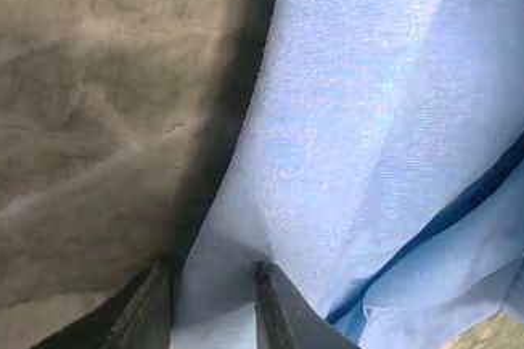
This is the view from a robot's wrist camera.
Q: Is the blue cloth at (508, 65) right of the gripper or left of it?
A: Right.
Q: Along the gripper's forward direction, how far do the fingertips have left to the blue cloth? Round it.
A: 6 cm.
